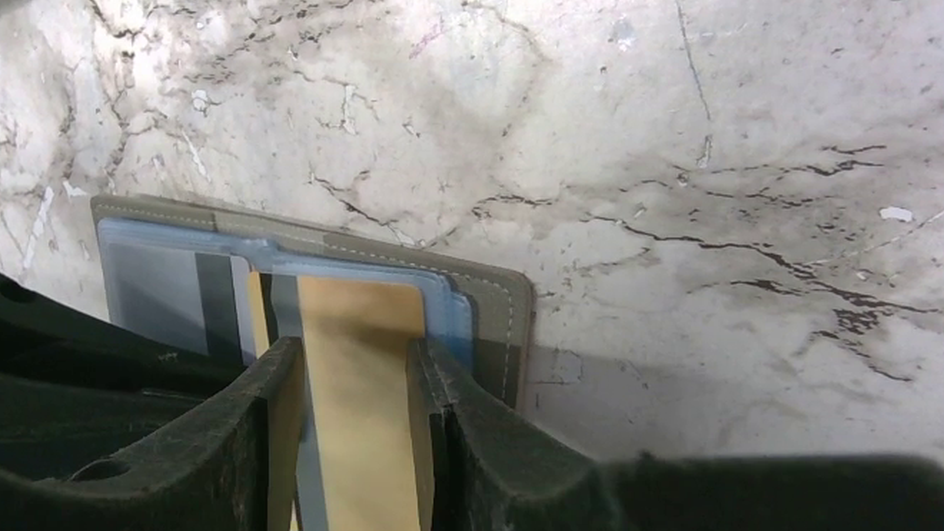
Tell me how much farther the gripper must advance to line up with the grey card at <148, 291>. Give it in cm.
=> Looks like 5.5cm.
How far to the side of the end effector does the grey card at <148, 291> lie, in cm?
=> Approximately 7.7cm to the left.
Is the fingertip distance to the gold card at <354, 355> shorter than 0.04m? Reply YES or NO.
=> YES
